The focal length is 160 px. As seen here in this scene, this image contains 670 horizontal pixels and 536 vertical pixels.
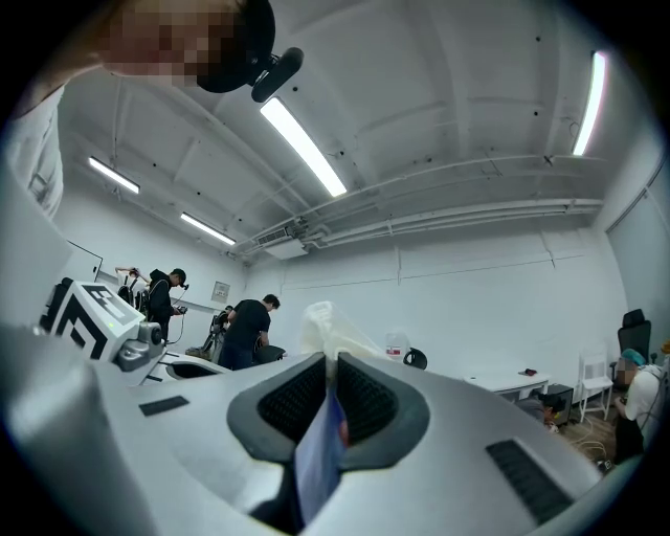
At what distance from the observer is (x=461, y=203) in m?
1.98

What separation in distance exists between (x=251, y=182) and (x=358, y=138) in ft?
5.91

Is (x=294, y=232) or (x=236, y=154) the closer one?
(x=236, y=154)

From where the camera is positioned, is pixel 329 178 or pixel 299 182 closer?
pixel 329 178

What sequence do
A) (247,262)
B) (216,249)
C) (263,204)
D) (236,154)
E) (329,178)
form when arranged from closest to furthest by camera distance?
(329,178)
(236,154)
(263,204)
(216,249)
(247,262)

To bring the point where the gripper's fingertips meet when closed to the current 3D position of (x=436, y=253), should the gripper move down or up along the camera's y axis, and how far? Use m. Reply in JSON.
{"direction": "up", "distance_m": 0.295}

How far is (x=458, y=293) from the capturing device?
1734mm

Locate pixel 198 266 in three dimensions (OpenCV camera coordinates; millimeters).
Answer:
(-3361, -101, 3135)

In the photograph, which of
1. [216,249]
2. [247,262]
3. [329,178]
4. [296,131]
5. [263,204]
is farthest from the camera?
[247,262]

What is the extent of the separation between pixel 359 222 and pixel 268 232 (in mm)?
1783

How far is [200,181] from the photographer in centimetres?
202.1

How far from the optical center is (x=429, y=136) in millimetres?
1579

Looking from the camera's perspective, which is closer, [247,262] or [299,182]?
[299,182]

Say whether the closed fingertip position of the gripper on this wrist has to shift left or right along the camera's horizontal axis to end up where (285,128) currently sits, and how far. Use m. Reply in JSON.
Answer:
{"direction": "left", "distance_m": 0.421}

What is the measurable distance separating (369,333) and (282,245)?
7.053 feet

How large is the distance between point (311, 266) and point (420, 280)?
2009mm

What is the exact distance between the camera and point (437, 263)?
79.13 inches

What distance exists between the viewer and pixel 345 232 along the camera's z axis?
7.493 feet

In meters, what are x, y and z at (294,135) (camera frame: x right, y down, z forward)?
(-0.357, -1.171, 1.097)

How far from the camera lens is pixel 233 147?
1650mm

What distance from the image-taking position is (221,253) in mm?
3550

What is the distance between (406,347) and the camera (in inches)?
69.43

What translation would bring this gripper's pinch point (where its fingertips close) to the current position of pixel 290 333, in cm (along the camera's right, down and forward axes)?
(-84.7, 113.0, 268.1)

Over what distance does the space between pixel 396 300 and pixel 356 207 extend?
1550mm

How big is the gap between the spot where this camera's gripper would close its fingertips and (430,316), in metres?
2.18

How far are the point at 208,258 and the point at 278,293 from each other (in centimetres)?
215.2

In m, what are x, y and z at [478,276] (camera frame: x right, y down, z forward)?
(1.872, 0.083, 1.647)
